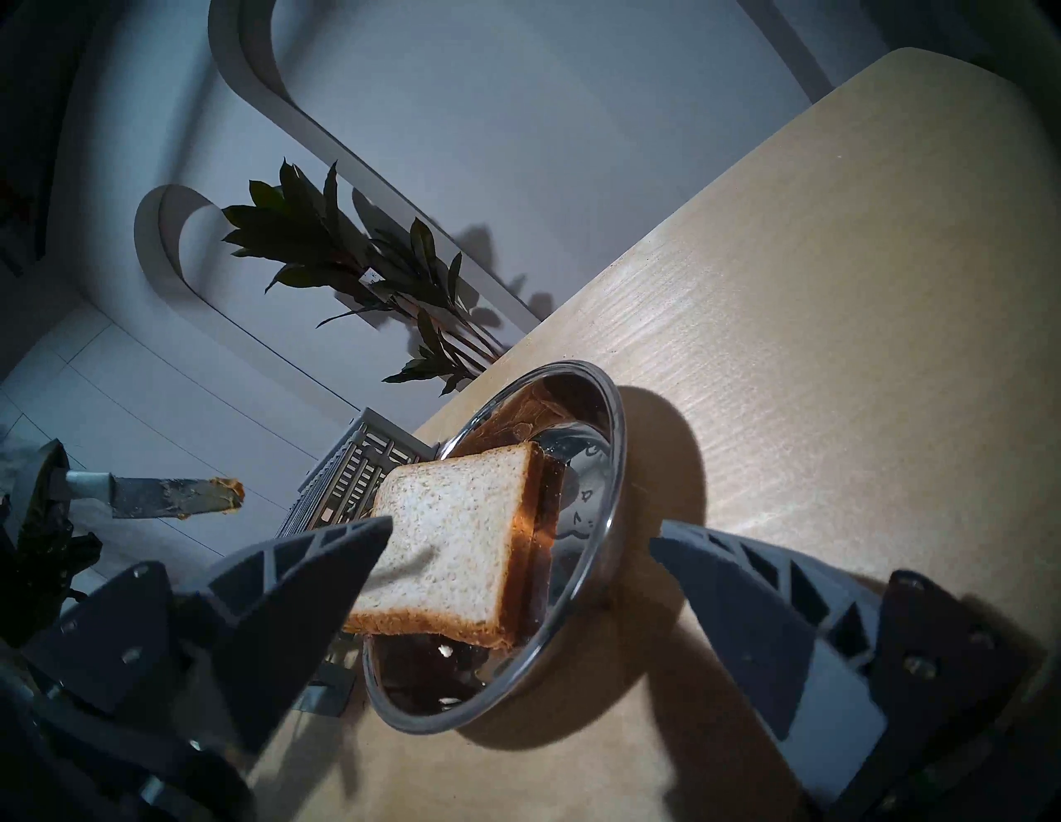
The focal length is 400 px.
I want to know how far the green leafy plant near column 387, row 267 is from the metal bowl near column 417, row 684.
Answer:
61.2 inches.
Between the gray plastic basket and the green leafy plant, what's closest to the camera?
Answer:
The gray plastic basket.
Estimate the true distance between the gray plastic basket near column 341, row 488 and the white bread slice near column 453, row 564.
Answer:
7.7 inches.
